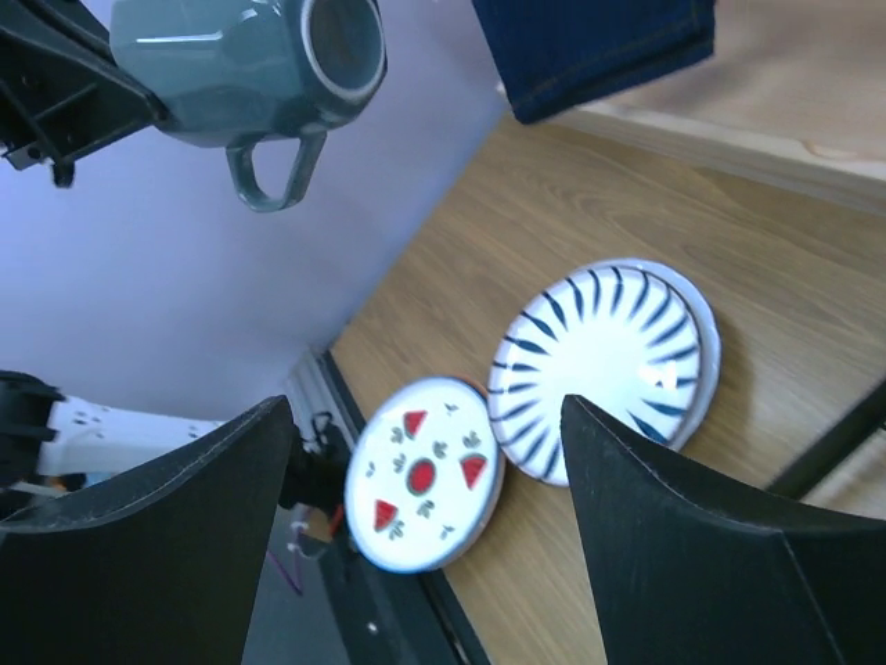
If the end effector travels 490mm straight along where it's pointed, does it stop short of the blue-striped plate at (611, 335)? No
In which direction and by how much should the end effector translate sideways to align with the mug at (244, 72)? My estimate is 7.9cm to the left.
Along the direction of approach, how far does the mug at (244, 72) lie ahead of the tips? The mug at (244, 72) is 15.2cm ahead.
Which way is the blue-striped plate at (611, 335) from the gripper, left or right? From what I can see, right.
